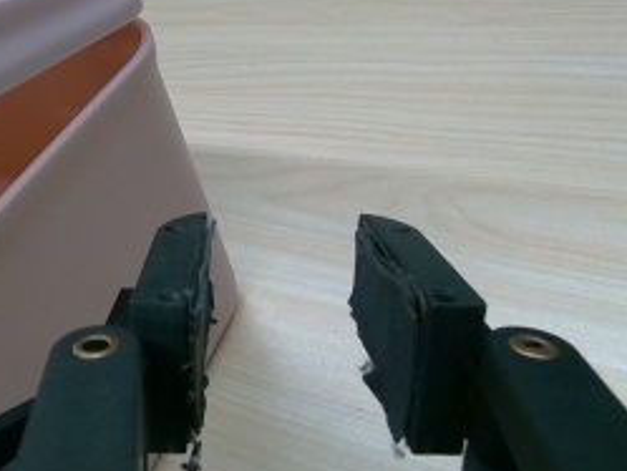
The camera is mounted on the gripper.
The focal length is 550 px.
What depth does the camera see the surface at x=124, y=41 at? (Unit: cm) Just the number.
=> 16.7
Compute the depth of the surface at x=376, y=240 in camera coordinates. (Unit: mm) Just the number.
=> 96
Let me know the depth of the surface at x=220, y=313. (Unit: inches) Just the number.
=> 8.8
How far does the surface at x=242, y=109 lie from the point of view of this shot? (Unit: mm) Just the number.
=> 337
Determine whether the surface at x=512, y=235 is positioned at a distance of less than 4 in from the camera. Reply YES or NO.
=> NO
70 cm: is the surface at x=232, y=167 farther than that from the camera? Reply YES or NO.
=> NO
